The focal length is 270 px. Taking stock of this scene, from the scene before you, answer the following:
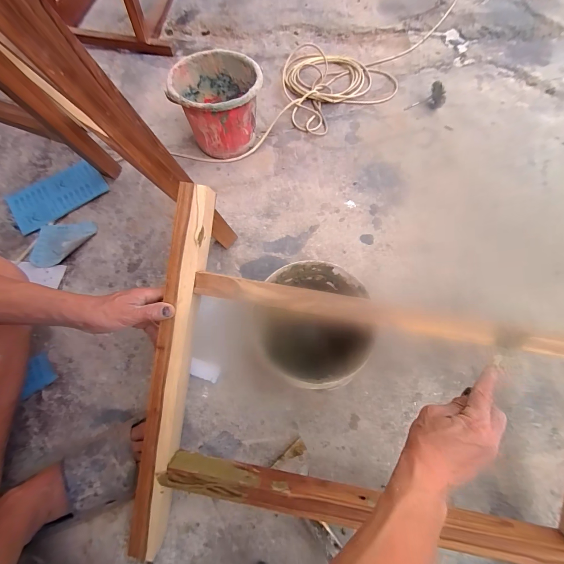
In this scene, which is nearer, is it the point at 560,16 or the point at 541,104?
the point at 541,104

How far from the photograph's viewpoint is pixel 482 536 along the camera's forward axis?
14.99 inches

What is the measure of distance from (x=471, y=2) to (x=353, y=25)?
625 millimetres

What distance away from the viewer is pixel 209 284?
37.7 centimetres

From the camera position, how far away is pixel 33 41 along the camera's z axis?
21.9cm

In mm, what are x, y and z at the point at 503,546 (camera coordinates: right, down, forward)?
(306, 366, 376)

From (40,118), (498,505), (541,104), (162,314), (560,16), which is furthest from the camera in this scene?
(560,16)

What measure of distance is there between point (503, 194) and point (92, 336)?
1091 millimetres

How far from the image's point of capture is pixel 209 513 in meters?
0.453

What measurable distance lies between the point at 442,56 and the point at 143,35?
1.105 meters

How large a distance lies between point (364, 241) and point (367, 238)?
0.013 metres

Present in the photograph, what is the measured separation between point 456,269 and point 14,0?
30.62 inches

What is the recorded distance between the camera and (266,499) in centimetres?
38.2

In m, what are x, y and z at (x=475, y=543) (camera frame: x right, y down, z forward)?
(0.267, 0.361, 0.376)

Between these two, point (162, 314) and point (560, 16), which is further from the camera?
point (560, 16)

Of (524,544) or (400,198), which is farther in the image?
(400,198)

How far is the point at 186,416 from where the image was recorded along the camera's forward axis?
0.507 m

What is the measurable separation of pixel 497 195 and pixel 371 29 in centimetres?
88.1

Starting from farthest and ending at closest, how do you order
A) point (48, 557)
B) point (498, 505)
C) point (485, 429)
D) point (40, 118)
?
point (40, 118), point (498, 505), point (48, 557), point (485, 429)

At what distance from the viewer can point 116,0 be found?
1.217 m

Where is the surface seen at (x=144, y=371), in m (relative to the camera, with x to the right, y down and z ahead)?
(-0.271, 0.177, 0.539)

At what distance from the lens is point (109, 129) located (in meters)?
0.300

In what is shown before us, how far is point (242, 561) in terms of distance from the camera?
43.1cm
